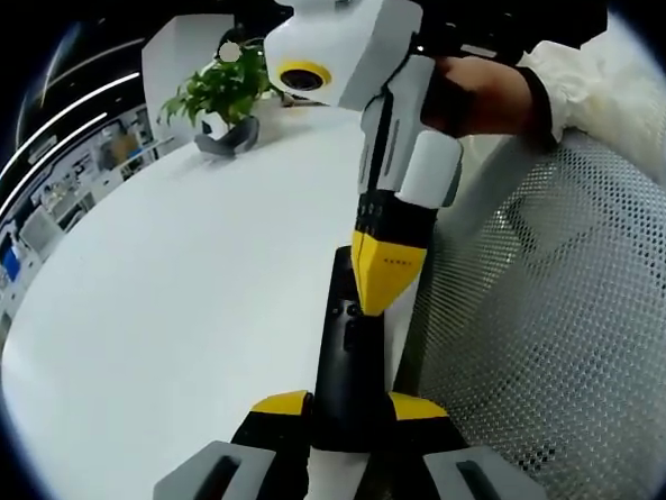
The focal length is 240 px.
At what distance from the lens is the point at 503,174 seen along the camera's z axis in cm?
15.6

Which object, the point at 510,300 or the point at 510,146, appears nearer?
the point at 510,300

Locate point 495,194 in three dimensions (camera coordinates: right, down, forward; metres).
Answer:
(0.133, -0.050, 0.160)

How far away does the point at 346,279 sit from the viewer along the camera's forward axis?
0.16 metres

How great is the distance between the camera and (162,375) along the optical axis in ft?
0.41

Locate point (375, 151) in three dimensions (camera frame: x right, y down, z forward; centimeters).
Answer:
(2.3, -5.5, 12.2)

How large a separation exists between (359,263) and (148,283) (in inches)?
9.30

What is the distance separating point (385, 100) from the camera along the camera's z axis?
0.359 feet

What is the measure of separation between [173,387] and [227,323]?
0.224ft

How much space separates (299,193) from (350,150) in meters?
0.21

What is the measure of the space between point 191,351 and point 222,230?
6.06 inches

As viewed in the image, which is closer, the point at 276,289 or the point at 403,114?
the point at 403,114

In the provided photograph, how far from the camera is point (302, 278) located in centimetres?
19.4

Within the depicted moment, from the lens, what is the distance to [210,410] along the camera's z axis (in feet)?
0.36

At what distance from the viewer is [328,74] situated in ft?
0.34

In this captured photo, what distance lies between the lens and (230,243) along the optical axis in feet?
0.79

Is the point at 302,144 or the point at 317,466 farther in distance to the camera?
the point at 302,144

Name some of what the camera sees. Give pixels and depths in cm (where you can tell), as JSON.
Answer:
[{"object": "potted green plant", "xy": [226, 99], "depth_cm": 49.2}, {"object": "black remote control", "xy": [341, 334], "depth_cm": 13.5}, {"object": "white mesh chair", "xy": [564, 324]}, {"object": "white table", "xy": [182, 300], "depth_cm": 18.3}]
